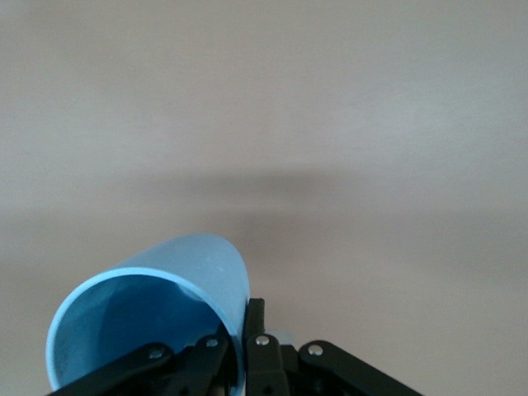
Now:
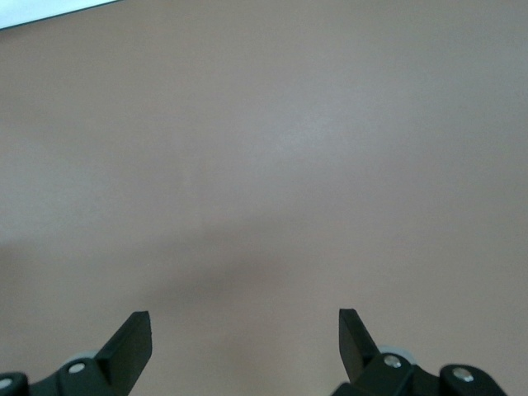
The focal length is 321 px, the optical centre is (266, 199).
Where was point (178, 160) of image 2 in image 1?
[274, 158]
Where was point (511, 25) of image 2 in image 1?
out of view
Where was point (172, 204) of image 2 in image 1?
[250, 220]
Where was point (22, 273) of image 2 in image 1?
[52, 251]
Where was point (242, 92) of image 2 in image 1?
[408, 71]
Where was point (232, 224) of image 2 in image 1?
[330, 274]
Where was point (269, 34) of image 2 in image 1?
out of view
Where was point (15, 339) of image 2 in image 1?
[34, 321]
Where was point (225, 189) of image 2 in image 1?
[334, 220]
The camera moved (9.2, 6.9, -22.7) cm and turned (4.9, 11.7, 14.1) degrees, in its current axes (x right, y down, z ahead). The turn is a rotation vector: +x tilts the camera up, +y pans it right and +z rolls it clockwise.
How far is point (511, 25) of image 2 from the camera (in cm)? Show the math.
In image 1: out of view, so can't triangulate
Depth ≈ 58.5 cm
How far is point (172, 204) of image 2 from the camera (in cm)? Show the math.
In image 1: (250, 220)
Lens distortion: small
With the camera's turn undone = (250, 220) rotated by (-4.9, -11.7, -14.1) degrees = (192, 260)
Parallax in y = 260 − 204 = 56 px
Pixels from centre = 260 − 199 = 61 px
Depth = (focal length × move down − pixels from centre × move ahead) / parallax = (321 × 6.9 − 61 × (-22.7)) / 56 = (2214.9 − (-1384.7)) / 56 = 3599.6 / 56 = 64.3 cm
